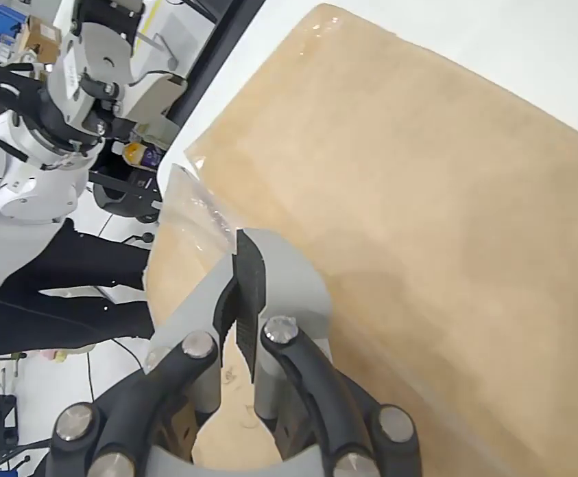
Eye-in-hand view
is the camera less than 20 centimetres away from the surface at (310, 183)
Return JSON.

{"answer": true}

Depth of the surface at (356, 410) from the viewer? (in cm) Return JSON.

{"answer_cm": 6.9}

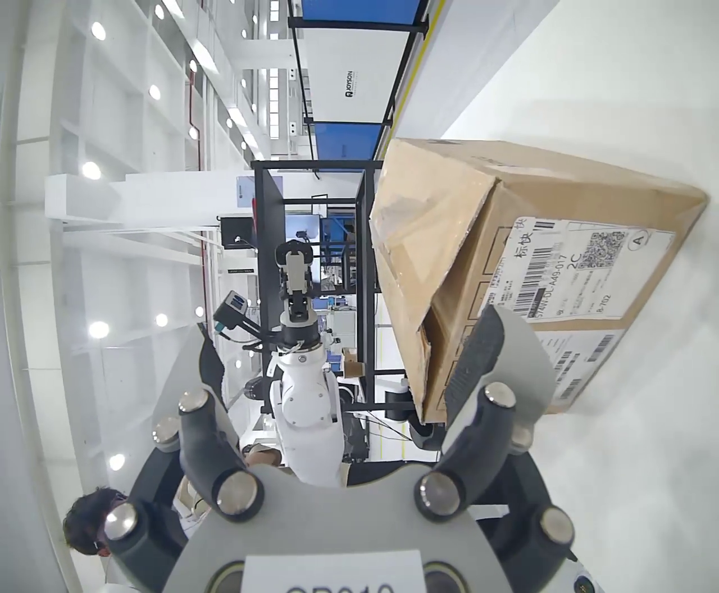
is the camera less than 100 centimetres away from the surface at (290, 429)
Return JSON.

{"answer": true}

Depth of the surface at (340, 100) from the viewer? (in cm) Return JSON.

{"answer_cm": 282.0}

